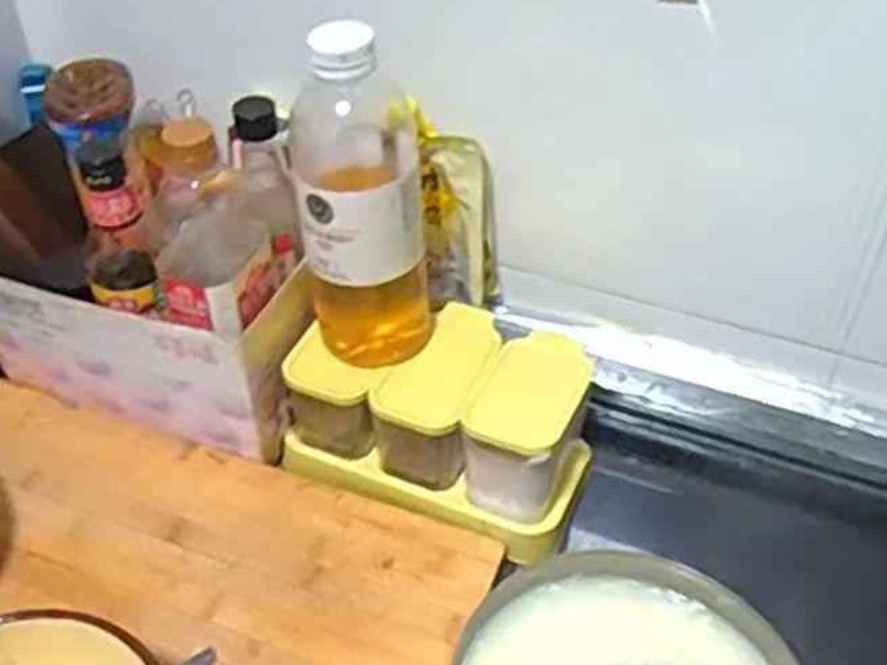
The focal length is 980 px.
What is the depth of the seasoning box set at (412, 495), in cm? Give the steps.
Endpoints: (281, 464), (584, 482)
Physical span ≈ 22.1 cm
Span in pixels = √((584 − 281)² + (482 − 464)²) = 304 px
Distance = focal length × physical span / span in pixels = 980 × 22.1 / 304 = 71.2 cm
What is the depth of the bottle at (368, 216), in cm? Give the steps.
Endpoints: (341, 18), (376, 369)
Physical span ≈ 23.3 cm
Span in pixels = √((376 − 341)² + (369 − 18)²) = 353 px
Distance = focal length × physical span / span in pixels = 980 × 23.3 / 353 = 64.7 cm
